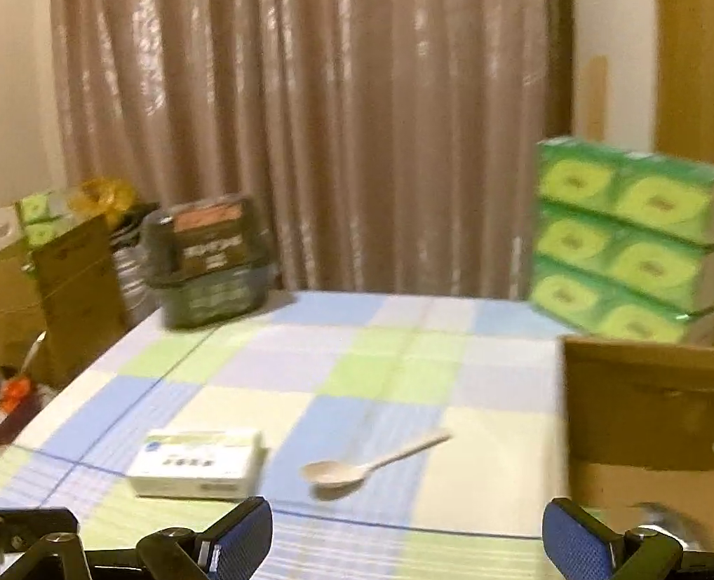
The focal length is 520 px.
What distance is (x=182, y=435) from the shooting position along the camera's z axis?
478mm

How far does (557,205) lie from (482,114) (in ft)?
2.896

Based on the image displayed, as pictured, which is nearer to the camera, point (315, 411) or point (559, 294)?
point (315, 411)

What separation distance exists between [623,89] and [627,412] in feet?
2.063

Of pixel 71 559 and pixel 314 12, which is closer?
pixel 71 559

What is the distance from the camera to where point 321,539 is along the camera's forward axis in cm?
37.8

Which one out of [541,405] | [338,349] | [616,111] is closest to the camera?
[541,405]

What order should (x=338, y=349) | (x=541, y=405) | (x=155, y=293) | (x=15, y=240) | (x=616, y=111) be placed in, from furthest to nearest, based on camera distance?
(x=15, y=240) → (x=616, y=111) → (x=155, y=293) → (x=338, y=349) → (x=541, y=405)

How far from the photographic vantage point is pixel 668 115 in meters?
0.603

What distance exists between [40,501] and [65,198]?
123.9 cm

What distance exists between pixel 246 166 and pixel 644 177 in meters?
1.276

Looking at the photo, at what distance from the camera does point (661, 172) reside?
0.499 meters

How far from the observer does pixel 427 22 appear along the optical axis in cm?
139.2

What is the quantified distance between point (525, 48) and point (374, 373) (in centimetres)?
115.3

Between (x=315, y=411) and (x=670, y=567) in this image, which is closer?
(x=670, y=567)

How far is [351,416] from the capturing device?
52.7 cm

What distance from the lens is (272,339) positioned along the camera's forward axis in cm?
70.7

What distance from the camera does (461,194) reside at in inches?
60.54

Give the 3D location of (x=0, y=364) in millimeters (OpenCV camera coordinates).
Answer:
(-957, 151, 1162)

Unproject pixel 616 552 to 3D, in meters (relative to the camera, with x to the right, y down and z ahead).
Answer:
(0.049, 0.048, 0.081)

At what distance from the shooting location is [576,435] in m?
0.415

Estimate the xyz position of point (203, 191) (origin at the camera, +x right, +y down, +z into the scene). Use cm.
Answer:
(-51.5, -34.1, 171.0)

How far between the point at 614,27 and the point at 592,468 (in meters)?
0.806
